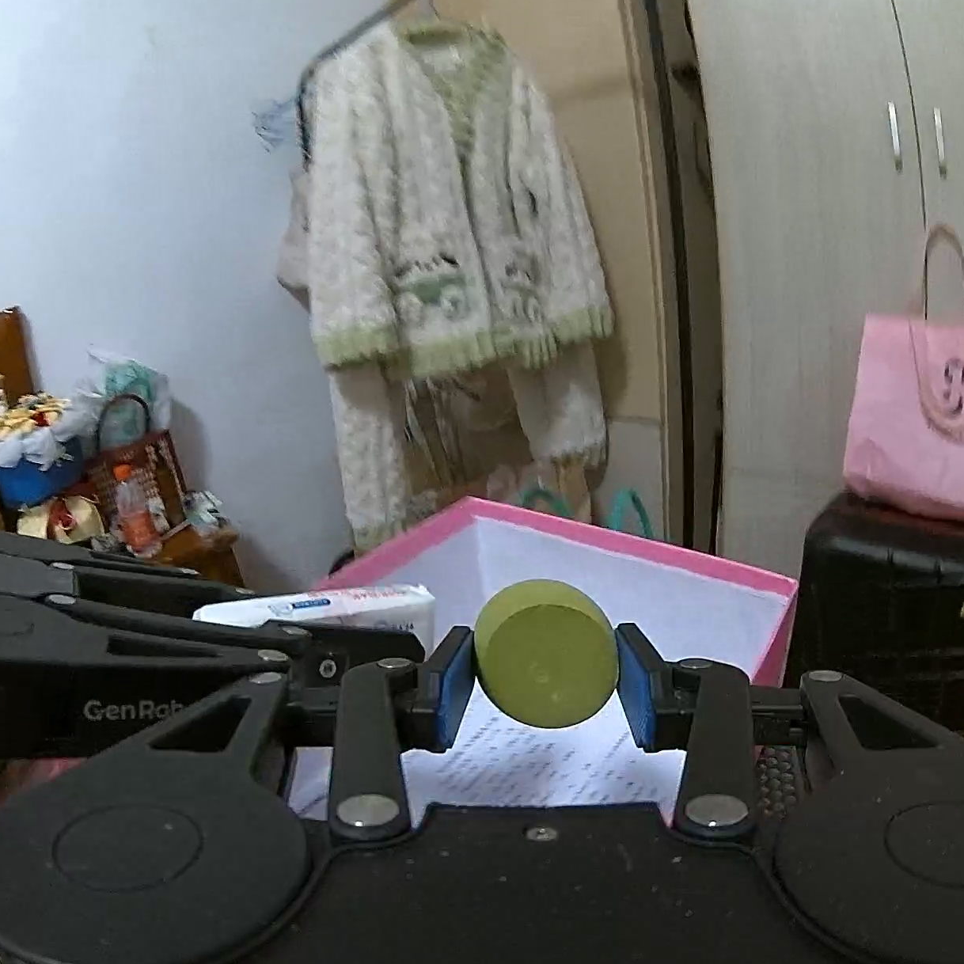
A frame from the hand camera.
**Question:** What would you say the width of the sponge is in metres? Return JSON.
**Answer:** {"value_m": 0.032}

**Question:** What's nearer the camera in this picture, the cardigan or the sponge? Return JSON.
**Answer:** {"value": "sponge"}

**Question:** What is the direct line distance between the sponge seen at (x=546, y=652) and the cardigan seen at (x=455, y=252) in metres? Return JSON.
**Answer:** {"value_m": 0.884}

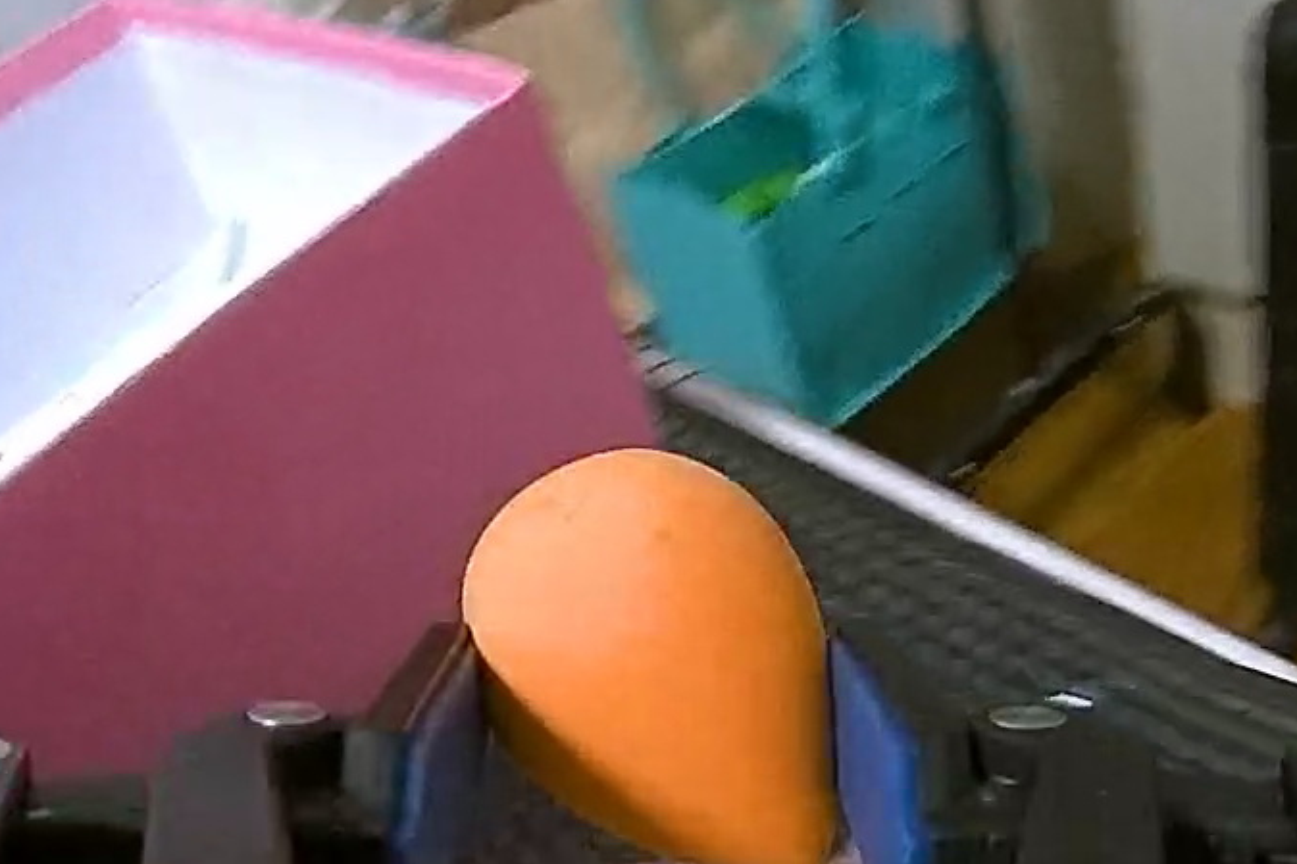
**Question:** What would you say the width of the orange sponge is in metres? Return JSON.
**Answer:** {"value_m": 0.032}

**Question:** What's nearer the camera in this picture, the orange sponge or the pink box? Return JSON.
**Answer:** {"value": "orange sponge"}

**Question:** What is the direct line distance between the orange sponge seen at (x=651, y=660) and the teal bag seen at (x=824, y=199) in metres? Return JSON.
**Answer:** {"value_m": 0.888}

